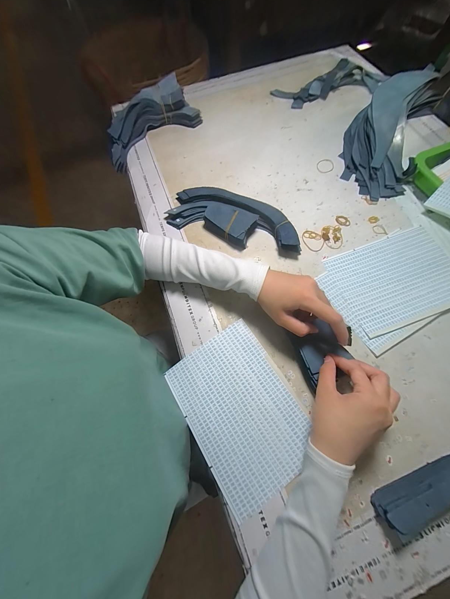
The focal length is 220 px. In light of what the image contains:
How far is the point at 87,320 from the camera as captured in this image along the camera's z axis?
22.6cm

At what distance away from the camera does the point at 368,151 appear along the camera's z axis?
42.5 centimetres

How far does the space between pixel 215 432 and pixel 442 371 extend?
343 mm

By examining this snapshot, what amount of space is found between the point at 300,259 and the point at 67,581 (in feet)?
1.35

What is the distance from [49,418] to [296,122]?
0.70m

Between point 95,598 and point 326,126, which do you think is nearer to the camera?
point 95,598

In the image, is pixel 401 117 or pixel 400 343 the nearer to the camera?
pixel 400 343

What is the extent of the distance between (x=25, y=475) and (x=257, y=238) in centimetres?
39.2

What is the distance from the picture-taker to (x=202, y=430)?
30.8cm

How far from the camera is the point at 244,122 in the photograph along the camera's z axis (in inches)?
20.62

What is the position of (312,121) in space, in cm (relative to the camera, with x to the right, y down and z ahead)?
(21.3, -43.9, 50.8)

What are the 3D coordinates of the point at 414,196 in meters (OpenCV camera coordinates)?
(0.377, -0.208, 0.417)

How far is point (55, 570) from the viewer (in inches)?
5.10

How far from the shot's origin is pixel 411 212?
0.41 metres

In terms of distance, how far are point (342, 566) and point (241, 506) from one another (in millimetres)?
121

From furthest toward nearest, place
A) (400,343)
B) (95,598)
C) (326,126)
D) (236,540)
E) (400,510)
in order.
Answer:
(326,126)
(400,343)
(236,540)
(400,510)
(95,598)

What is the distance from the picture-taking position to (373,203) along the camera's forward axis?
0.42 meters

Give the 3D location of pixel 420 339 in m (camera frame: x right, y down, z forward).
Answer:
(0.302, 0.059, 0.336)

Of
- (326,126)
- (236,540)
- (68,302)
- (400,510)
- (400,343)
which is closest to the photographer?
(68,302)

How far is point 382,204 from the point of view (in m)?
0.42

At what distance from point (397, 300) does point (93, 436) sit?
1.441 ft

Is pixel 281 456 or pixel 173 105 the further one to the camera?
pixel 173 105

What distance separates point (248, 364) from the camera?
327 mm
